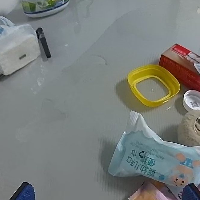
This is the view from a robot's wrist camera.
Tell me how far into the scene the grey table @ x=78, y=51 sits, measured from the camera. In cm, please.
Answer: 35.5 cm
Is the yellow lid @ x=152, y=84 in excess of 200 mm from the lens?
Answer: yes
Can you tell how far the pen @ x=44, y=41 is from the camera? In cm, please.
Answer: 37.5 cm
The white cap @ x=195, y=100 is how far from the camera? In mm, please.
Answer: 259 mm
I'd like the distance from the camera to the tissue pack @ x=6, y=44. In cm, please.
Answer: 28.8 cm
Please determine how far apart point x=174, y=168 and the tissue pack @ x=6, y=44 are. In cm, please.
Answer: 31.7 cm
